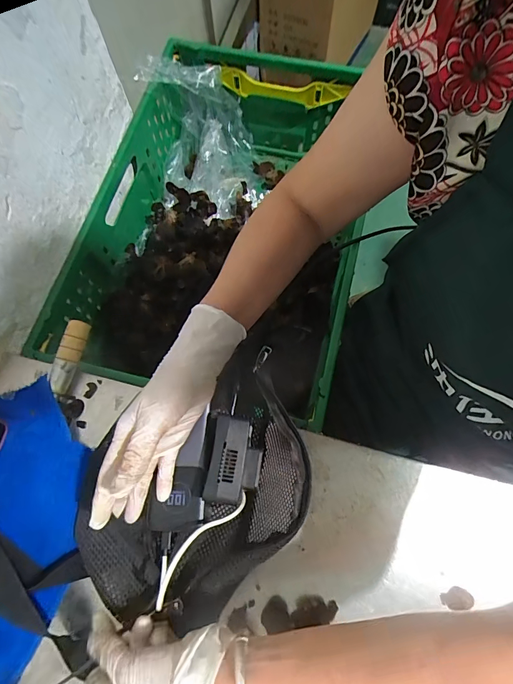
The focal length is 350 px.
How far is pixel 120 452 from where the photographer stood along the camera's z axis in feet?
0.885

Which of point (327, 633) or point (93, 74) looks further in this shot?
point (93, 74)

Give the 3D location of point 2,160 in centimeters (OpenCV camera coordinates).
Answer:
(-26.8, -19.2, 36.8)

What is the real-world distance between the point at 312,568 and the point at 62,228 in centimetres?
51.2

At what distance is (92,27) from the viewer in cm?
48.1

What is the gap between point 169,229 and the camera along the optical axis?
666 mm

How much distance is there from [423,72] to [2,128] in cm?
39.8

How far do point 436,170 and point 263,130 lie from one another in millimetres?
589

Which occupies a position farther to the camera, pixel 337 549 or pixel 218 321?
pixel 337 549

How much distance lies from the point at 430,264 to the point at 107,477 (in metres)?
0.305

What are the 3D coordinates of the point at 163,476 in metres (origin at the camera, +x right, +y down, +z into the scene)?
(-0.083, 0.121, 0.314)

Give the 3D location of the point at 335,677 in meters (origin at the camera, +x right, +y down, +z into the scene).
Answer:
(0.046, 0.197, 0.205)

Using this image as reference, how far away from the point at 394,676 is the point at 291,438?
0.518 feet

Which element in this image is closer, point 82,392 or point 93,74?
point 82,392

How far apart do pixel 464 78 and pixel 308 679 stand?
0.342 metres

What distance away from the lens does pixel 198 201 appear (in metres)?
0.687

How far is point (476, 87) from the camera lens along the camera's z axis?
177 millimetres

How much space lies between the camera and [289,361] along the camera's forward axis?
55.7 centimetres

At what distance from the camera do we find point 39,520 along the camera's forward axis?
0.353 m

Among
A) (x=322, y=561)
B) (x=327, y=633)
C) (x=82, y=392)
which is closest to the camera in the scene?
(x=327, y=633)

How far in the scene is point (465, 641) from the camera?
193 millimetres

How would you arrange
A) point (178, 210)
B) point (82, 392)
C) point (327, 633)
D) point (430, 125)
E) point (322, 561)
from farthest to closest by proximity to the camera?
point (178, 210) > point (82, 392) > point (322, 561) > point (327, 633) > point (430, 125)

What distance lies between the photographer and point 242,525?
1.166 feet
